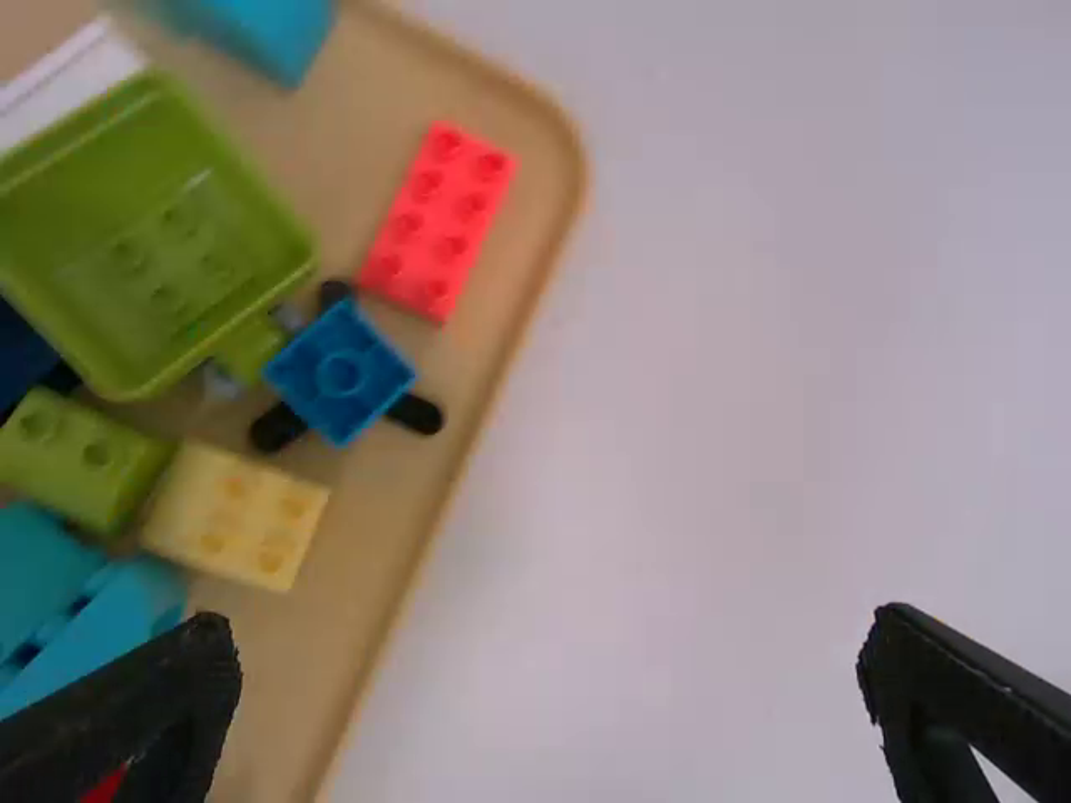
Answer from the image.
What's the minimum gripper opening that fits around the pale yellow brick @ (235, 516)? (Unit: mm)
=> 45 mm
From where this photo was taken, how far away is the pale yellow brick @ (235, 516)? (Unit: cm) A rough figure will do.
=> 18 cm
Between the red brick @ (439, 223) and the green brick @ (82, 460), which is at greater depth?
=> The red brick
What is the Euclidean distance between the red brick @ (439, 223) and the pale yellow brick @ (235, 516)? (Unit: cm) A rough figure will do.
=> 11 cm
